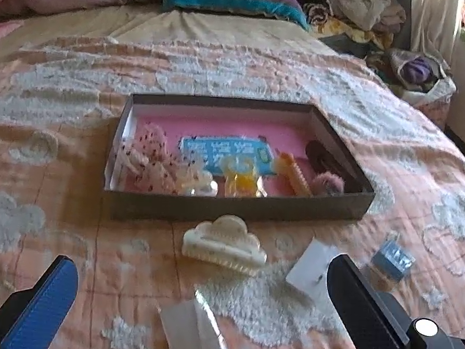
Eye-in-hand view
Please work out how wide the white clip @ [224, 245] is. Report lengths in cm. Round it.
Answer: 5
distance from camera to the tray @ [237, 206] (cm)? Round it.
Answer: 32
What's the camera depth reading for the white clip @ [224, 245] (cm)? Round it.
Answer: 28
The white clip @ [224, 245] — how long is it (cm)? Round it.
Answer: 7
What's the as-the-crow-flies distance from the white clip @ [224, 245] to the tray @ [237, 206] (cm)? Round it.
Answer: 5
